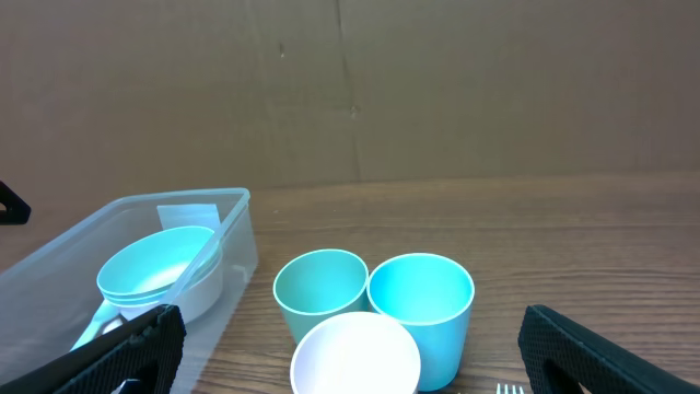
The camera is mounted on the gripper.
Project the fingertip-to-container at (51, 299) vector onto the approach axis: how long is it, in centimetres? Answer: 20.3 cm
Approach-axis distance from fingertips to the teal cup at (421, 285), please. [centimetres] Answer: 16.4 cm
The gripper needs to line up with the container at (51, 299); what side-to-side move does that take, in centimetres? Answer: left: 29.7 cm
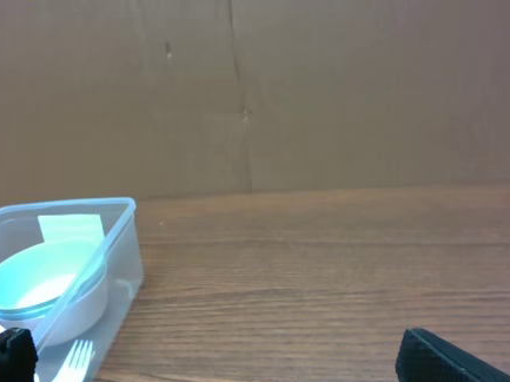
Project the fingertip-to-container at (19, 225) vector onto the approach axis: how long is it, in centimetres? Answer: 33.6 cm
The gripper needs to line up with the container at (19, 225); what side-to-side move does that take, in centimetres? Answer: left: 23.3 cm
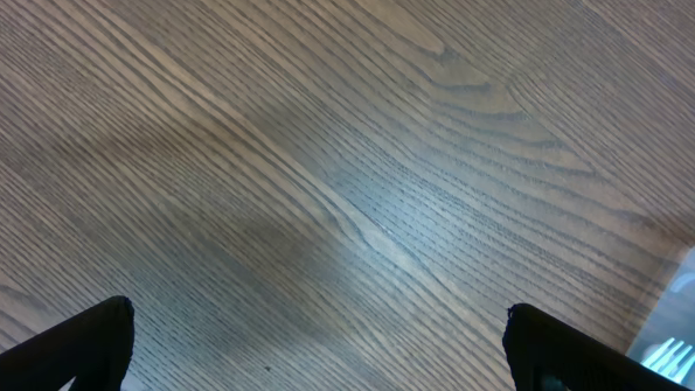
Project the fingertip-to-fork vector onto the approach axis: how long is it, in centimetres? Answer: 10.2 cm
The gripper needs to line up with the fork; what side-to-side move does that take, in centimetres? Answer: right: 22.8 cm
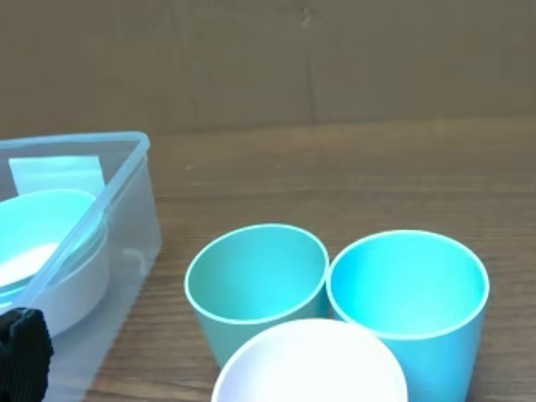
Project the fingertip-to-white cup at (310, 386) vector onto the approach axis: how long is it, in centimetres? Answer: 8.3 cm
The gripper needs to line up with the teal cup at (409, 285); what side-to-side move does that take, in centimetres? Answer: right: 6.1 cm
